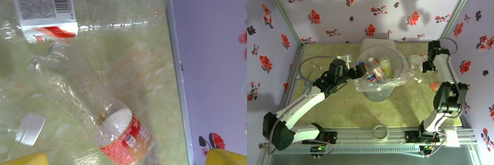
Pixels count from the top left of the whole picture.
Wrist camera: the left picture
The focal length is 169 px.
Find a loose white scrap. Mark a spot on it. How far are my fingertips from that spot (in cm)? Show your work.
Where the fingertips would meet: at (127, 159), depth ~ 9.3 cm
Loose white scrap: at (29, 128), depth ~ 17.1 cm
Ahead = object depth - fingertip depth = 17.1 - 9.3 = 7.8 cm
Right of the fingertips ~ -9.8 cm
Down from the fingertips ~ 0.0 cm
Total distance = sqrt(ahead**2 + right**2 + down**2) = sqrt(7.8**2 + (-9.8)**2 + 0.0**2) = 12.5 cm
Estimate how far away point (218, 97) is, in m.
0.285
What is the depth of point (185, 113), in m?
0.353
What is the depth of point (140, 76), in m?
0.260
